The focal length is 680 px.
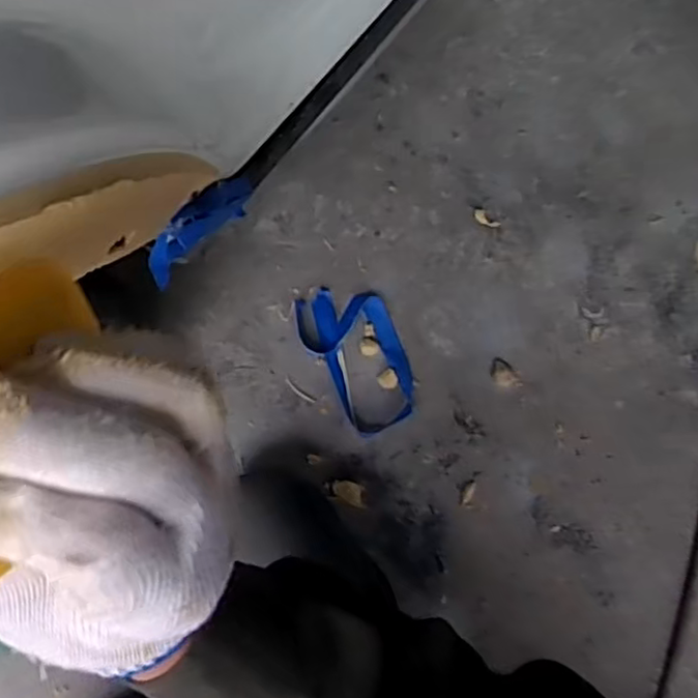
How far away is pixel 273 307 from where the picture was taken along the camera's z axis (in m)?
0.842

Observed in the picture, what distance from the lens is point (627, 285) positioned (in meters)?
0.886

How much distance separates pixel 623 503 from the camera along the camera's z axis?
85.4 cm

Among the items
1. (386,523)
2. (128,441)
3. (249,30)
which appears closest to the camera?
(128,441)

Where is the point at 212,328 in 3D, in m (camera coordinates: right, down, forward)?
(-0.166, -0.025, 0.835)

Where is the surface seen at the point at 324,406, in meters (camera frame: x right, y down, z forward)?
(-0.030, 0.070, 0.837)

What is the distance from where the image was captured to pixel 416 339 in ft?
2.795

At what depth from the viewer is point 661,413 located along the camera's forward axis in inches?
34.15

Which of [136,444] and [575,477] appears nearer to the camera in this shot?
[136,444]

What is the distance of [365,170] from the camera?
870mm

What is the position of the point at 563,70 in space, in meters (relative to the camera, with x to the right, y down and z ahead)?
(0.281, -0.364, 0.897)

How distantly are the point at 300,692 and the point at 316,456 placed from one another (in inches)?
21.09

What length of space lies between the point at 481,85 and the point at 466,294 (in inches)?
11.07

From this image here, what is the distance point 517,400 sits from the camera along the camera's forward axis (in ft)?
2.800

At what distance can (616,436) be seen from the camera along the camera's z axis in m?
0.862

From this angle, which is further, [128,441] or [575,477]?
[575,477]

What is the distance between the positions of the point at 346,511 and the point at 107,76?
58.5 centimetres

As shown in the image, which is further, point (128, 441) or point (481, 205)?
point (481, 205)

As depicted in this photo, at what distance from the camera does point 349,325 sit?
33.00 inches

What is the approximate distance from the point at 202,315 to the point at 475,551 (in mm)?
442

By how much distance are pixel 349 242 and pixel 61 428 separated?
0.714 meters

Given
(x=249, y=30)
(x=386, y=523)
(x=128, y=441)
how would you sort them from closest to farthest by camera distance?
(x=128, y=441) → (x=249, y=30) → (x=386, y=523)

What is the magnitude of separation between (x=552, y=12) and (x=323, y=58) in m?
0.521
